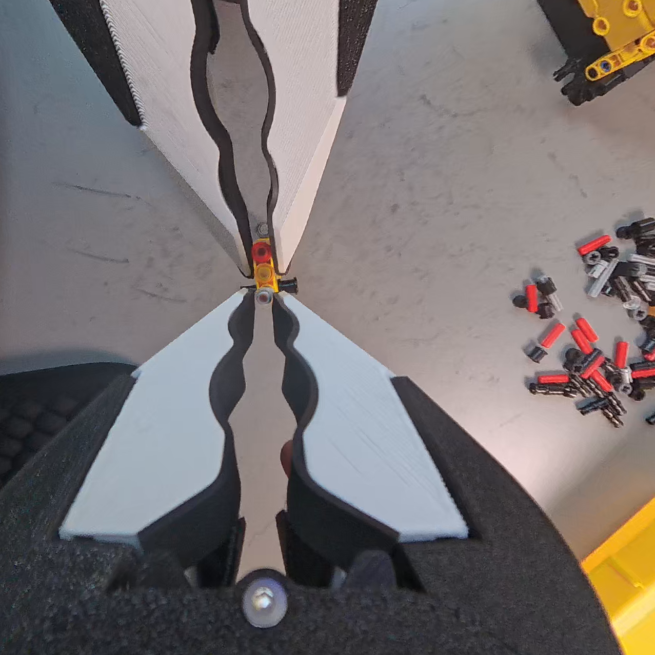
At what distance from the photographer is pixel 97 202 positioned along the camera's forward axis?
0.22 m

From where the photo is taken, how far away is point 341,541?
2.79 inches

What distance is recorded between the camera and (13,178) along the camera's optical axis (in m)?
0.21

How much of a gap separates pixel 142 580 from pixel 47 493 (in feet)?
0.08

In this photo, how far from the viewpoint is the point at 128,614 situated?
46 millimetres

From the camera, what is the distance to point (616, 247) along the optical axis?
0.830 feet

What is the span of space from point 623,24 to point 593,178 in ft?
0.25

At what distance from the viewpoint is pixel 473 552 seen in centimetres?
6.4

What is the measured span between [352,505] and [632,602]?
0.900ft

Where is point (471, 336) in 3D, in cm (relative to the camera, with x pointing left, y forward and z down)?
(-8.3, 26.5, 0.6)

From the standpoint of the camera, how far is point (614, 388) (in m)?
0.28

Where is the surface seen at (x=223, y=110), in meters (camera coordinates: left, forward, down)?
(0.059, 0.221, -0.118)

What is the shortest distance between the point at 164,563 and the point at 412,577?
0.04 meters

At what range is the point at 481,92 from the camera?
234 millimetres

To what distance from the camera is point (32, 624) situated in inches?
1.85

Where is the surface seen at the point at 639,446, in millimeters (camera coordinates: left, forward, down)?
(-192, 292, 76)
